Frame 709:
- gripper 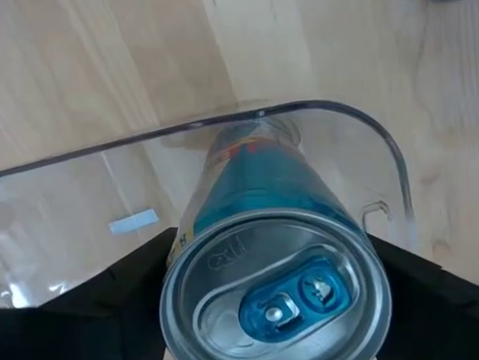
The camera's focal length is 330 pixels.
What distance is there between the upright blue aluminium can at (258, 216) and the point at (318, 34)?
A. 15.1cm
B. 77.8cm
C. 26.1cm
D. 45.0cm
A
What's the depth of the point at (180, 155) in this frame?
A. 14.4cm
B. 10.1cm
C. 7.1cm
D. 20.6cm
D
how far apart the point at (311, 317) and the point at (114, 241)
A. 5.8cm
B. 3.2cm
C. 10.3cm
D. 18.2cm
D
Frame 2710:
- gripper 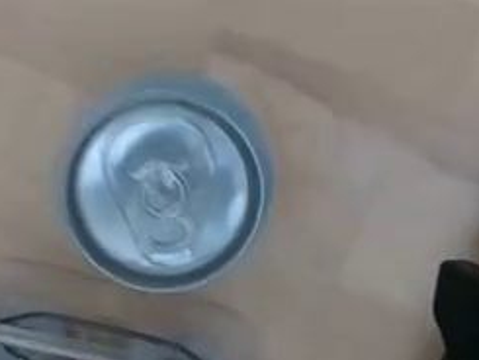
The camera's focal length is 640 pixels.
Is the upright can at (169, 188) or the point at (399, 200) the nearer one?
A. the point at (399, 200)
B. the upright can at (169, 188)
B
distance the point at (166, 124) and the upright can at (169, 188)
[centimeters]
1.7cm
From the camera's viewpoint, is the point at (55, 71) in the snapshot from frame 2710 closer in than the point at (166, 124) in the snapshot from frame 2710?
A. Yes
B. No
B
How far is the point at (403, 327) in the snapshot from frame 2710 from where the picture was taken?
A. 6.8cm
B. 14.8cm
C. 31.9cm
C
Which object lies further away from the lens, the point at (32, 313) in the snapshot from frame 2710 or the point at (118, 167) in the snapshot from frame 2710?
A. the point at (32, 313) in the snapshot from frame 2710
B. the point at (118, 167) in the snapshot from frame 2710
A
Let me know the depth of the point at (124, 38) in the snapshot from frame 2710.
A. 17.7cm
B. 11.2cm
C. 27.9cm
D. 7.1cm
C
